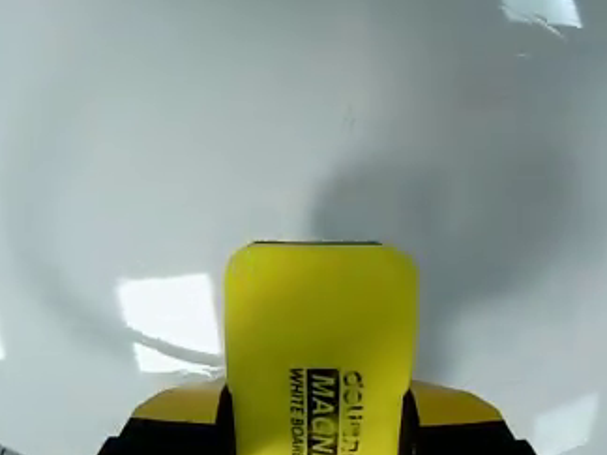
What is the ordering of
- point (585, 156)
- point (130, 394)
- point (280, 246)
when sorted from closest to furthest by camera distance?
point (280, 246), point (585, 156), point (130, 394)

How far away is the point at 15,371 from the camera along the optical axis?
179mm

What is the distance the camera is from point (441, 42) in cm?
15.3

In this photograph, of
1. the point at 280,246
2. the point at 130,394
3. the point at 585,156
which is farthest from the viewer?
the point at 130,394

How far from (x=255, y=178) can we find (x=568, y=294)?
0.518ft

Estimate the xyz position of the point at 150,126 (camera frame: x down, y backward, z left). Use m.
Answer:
(-0.045, -0.163, 0.068)

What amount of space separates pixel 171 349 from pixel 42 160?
0.377 ft

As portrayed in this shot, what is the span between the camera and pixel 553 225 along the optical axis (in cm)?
15.7

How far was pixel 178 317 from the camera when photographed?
0.169 meters

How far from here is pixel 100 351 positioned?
0.173 meters

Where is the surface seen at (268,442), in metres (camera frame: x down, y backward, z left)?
(0.054, -0.088, 0.009)

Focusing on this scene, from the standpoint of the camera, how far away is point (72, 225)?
0.554 feet

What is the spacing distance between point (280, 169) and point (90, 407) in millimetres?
163

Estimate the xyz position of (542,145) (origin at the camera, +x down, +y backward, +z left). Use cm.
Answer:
(-3.7, -15.4, -10.9)

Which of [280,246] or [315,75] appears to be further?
[315,75]

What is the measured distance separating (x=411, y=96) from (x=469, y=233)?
6.4 centimetres

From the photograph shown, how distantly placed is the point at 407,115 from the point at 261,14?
79mm

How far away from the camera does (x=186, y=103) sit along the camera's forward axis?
162mm

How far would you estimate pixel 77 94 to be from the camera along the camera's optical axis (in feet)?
0.537

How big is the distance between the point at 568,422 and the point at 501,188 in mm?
141

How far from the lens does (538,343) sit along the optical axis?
162mm

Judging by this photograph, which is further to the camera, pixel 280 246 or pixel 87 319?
pixel 87 319
